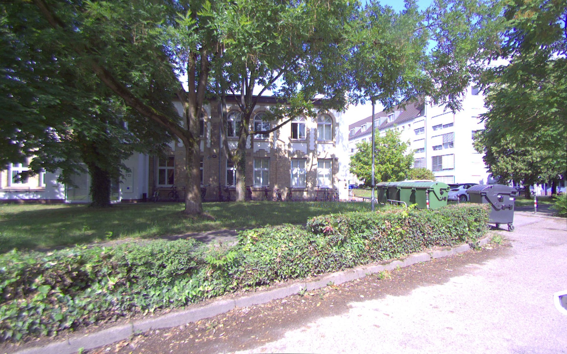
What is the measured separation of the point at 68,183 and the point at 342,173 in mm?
19251

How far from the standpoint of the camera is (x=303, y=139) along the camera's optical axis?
75.8ft

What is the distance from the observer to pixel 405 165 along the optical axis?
36338 mm

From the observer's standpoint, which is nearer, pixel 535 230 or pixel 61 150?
pixel 535 230

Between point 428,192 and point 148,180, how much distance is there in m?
17.1

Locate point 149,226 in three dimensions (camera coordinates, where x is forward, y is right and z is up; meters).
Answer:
(7.64, -3.58, -1.20)

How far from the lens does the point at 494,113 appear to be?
15444 millimetres

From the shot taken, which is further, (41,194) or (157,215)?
(41,194)

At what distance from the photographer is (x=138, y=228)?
7.39 metres

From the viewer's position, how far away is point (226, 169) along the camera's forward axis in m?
22.2

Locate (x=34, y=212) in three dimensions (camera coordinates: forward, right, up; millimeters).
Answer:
(11271, -9754, -1245)

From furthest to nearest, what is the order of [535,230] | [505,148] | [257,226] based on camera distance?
[505,148] > [535,230] > [257,226]

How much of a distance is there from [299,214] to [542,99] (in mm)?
11382

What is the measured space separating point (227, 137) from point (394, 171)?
934 inches

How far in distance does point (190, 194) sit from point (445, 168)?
3896 centimetres

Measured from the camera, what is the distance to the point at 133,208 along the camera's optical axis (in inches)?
502

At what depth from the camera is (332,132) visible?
2418cm

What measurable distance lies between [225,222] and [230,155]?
14.6 metres

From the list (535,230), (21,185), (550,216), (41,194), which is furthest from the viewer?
(21,185)

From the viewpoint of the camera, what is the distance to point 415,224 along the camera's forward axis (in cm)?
537

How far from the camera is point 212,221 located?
861 centimetres

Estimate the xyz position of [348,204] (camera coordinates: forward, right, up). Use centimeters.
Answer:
(1396, 301, -117)

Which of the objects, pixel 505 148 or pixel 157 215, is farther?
pixel 505 148
